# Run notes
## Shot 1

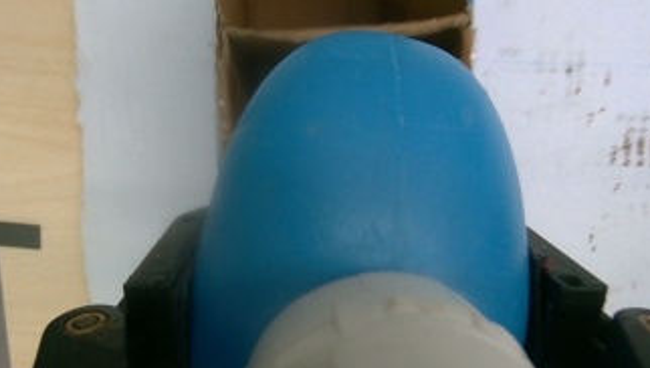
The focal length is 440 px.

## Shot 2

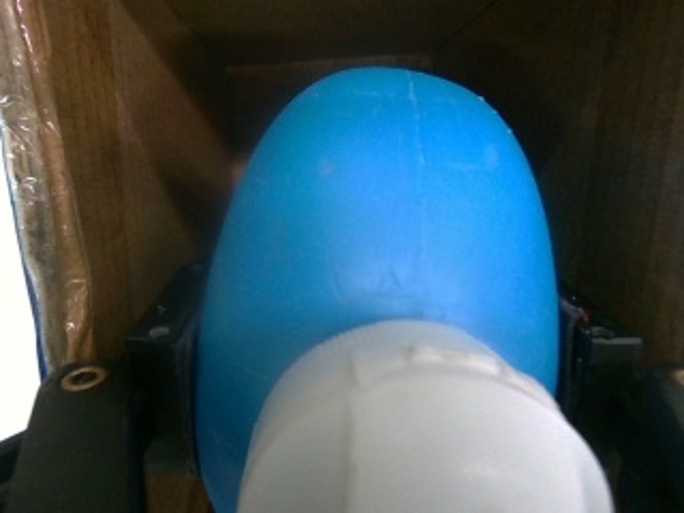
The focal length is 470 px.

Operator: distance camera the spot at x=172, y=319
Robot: around 77 mm
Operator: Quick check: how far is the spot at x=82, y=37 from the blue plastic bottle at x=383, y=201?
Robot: around 50 mm
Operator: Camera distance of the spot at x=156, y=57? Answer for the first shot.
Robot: around 331 mm
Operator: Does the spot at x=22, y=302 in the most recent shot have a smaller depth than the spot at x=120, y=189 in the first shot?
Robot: yep
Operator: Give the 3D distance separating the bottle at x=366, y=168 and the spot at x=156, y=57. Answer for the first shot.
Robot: around 307 mm
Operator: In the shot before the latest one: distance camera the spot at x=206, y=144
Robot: around 343 mm
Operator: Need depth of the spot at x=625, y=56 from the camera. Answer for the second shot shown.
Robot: around 94 mm
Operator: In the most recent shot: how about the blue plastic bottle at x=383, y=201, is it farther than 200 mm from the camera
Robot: nope
